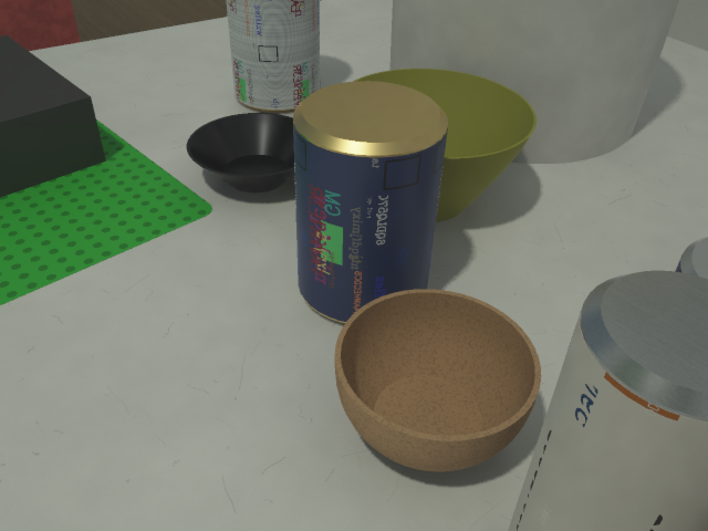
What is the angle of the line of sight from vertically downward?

51°

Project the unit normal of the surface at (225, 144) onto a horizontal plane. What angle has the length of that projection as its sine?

48°

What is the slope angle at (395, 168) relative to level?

90°

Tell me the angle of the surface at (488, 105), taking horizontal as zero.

67°

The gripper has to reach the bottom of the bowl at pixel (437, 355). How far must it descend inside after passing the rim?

4.0 centimetres

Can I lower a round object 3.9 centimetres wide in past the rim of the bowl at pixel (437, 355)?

yep

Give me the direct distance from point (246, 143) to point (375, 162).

22.1 centimetres

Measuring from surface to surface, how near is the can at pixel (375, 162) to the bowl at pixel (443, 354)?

2.0 centimetres

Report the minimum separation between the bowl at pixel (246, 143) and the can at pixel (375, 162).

5.6 centimetres

